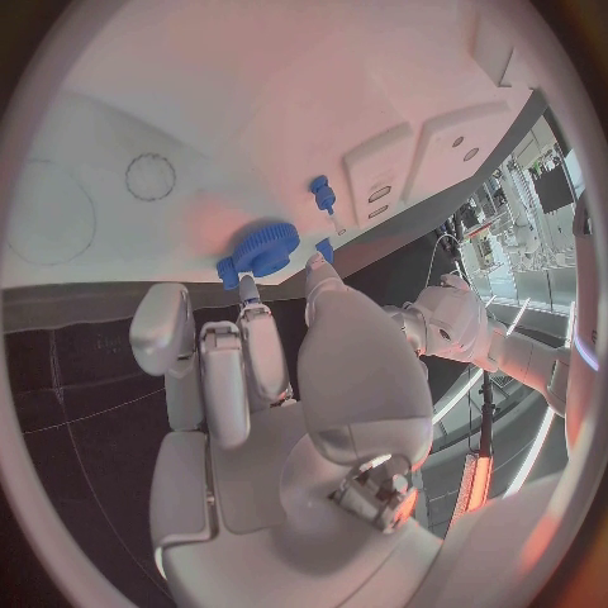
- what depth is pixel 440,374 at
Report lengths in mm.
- Close to 1036 mm.
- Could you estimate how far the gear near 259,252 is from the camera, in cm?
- It's about 13.0 cm away.
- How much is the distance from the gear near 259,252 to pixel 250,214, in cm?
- Straight line: 2.5 cm.
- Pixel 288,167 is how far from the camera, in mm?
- Approximately 89 mm.
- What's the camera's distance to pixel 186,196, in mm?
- 73 mm, roughly.
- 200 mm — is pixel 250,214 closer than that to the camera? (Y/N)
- Y
